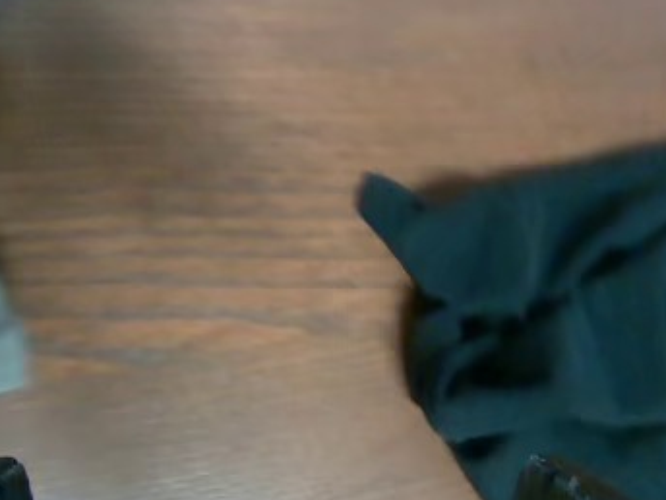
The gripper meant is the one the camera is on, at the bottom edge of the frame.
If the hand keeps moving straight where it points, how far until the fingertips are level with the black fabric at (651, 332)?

20.5 centimeters

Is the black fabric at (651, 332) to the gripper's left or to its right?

right

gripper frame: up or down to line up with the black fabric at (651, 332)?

down

